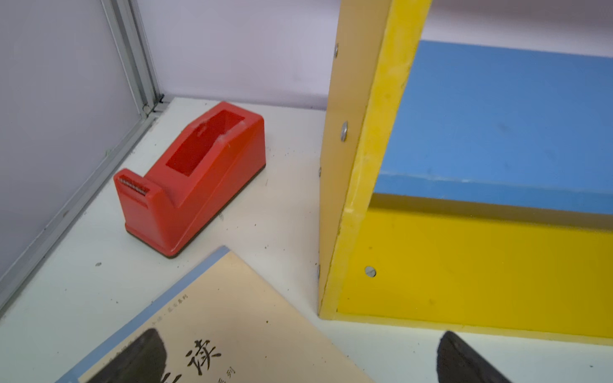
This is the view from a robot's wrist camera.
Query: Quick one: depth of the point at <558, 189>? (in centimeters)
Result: Approx. 12.9 cm.
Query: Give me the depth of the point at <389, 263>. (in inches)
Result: Approx. 10.1 in.
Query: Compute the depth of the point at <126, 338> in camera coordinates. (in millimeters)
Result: Approx. 208 mm.
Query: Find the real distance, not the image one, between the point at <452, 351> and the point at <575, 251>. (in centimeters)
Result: Approx. 29.4 cm.
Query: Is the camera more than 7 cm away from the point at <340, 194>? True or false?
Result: True.
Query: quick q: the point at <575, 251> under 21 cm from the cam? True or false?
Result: False.
